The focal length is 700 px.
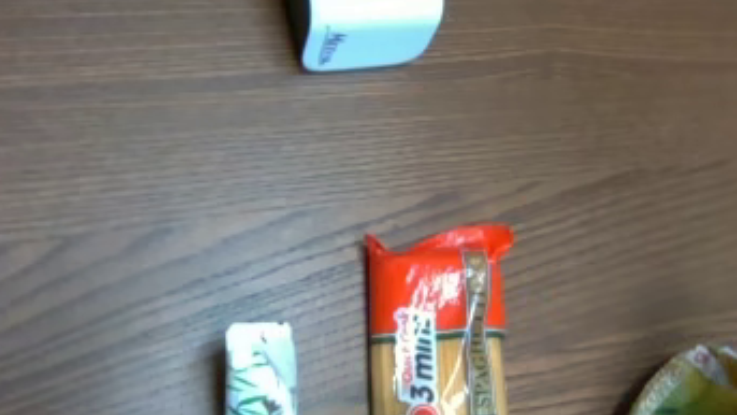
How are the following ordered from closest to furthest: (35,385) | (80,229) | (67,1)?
(35,385)
(80,229)
(67,1)

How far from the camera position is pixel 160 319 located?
397mm

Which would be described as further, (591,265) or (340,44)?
(591,265)

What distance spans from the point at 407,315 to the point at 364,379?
0.163ft

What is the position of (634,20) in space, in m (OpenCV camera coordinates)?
(0.224, -0.157, 0.575)

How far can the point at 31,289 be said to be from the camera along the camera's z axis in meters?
0.382

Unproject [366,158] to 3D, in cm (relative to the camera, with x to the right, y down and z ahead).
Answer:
(0.0, -3.2, 46.4)

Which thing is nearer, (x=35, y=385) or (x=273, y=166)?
(x=35, y=385)

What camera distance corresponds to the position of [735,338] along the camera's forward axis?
0.518 m

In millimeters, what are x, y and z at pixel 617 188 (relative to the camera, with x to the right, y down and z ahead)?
(191, -15, 522)

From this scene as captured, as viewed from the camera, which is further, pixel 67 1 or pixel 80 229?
pixel 67 1

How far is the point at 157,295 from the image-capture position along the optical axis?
15.76 inches

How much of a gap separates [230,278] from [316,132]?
0.362ft

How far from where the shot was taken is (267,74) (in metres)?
0.459

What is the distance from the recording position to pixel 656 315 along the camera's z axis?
0.501 m

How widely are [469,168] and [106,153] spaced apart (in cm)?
23.1

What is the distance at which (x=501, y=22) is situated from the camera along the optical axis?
52.9cm

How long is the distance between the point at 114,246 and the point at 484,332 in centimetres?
21.7

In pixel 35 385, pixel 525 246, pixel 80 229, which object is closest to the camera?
pixel 35 385

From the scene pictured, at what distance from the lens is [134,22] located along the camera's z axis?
0.441 metres

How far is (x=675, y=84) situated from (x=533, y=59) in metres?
0.137

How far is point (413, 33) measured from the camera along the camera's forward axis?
1.484 ft

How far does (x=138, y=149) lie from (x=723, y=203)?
1.459 feet
